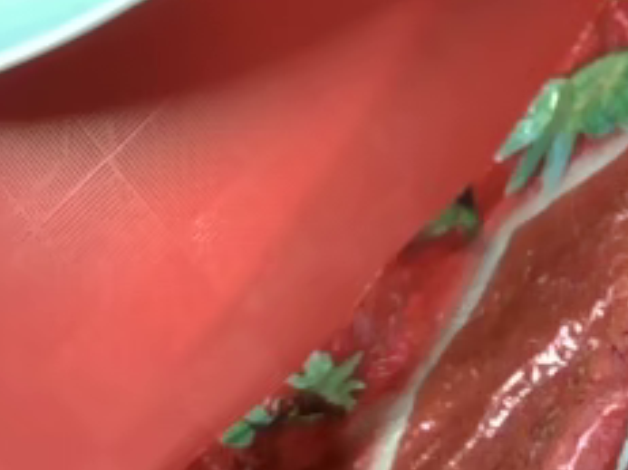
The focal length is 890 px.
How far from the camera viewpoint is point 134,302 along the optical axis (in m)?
0.109

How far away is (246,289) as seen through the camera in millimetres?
105

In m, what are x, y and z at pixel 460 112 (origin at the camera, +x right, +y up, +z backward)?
(0.016, 0.013, -0.096)

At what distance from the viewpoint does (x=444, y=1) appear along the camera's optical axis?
0.311 ft

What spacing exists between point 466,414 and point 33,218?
5.8cm

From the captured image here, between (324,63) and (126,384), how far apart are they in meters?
0.046

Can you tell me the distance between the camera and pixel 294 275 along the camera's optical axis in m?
0.103

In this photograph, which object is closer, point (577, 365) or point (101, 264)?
point (577, 365)

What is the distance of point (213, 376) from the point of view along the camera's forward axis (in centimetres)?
10.7

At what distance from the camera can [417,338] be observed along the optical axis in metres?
0.092

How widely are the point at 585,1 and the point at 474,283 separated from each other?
1.26 inches

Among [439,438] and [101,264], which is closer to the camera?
[439,438]

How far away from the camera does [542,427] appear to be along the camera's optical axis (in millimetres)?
84

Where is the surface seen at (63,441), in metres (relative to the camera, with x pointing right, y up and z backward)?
(-0.031, -0.026, -0.114)

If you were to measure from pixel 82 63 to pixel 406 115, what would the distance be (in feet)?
0.130

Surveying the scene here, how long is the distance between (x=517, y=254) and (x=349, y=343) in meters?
0.021

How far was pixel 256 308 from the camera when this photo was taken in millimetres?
105

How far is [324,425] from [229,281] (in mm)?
21

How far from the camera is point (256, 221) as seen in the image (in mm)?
103

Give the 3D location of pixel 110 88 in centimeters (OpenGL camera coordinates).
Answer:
(-2.4, 1.7, -10.7)
